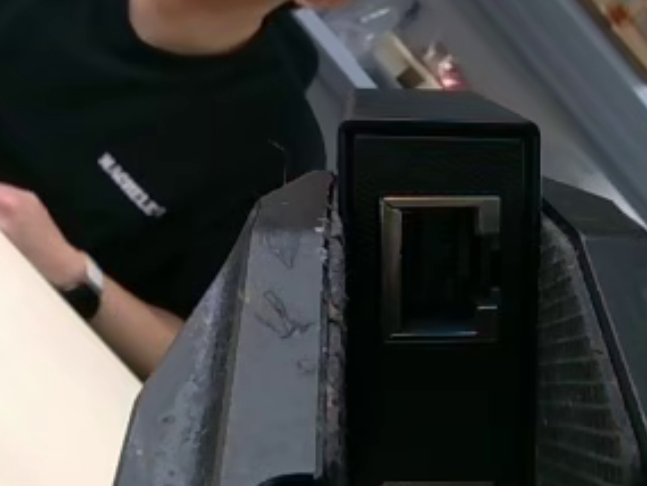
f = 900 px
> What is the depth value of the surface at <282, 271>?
approximately 0.076 metres
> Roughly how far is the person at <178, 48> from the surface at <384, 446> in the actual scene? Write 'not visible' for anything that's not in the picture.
approximately 0.794 metres
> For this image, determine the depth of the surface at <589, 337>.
approximately 0.070 metres
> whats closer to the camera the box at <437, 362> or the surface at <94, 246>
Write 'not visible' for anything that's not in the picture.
the box at <437, 362>
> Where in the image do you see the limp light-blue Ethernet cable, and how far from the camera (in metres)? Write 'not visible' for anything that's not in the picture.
not visible
